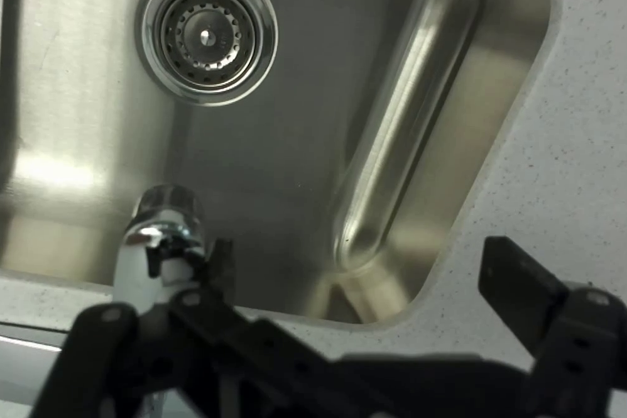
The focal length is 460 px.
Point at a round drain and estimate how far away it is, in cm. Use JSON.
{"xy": [209, 32], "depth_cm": 40.4}
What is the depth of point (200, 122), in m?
0.424
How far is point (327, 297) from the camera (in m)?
0.421
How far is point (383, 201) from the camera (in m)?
0.438
